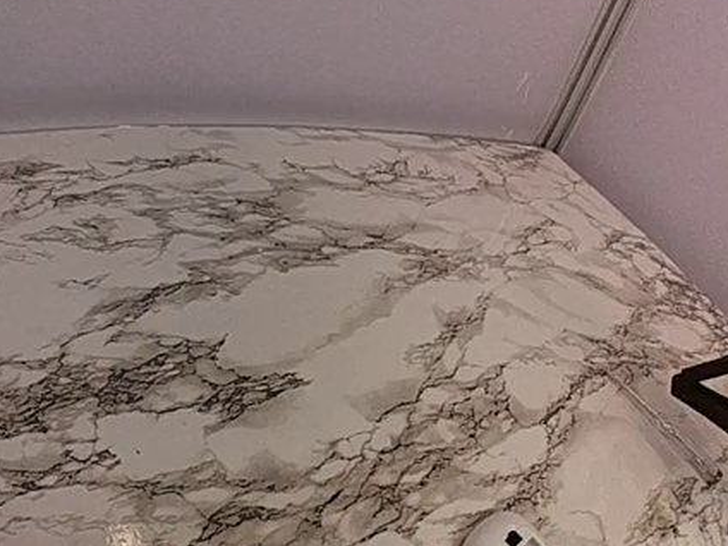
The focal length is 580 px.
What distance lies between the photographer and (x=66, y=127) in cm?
49.9

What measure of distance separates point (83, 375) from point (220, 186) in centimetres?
22.6

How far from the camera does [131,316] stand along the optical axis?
330 millimetres

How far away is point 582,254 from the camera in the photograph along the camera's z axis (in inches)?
23.36

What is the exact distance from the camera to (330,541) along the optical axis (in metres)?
0.259

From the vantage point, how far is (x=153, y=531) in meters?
0.234

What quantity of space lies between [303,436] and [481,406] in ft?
0.415

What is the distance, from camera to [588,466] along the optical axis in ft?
1.159

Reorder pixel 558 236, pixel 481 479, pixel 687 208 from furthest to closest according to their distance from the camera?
pixel 687 208
pixel 558 236
pixel 481 479

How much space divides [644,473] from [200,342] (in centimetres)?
31.7

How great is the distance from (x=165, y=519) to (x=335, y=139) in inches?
17.83

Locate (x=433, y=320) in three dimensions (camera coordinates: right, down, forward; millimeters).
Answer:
(51, 34, 421)

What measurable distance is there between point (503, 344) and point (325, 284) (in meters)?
0.141

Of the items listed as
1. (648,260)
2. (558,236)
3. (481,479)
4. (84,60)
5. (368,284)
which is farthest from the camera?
(648,260)

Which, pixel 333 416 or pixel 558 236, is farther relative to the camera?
pixel 558 236

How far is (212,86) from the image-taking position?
1.844 ft

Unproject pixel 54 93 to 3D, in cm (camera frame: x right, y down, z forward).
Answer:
(-28.8, -17.4, 47.6)

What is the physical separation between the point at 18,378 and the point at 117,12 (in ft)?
1.161

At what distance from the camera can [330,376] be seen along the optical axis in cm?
34.6

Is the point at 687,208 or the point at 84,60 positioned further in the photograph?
the point at 687,208

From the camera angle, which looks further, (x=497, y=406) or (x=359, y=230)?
(x=359, y=230)

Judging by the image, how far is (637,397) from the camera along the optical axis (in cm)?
43.0

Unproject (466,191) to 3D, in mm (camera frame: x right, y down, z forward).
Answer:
(109, -87, 610)
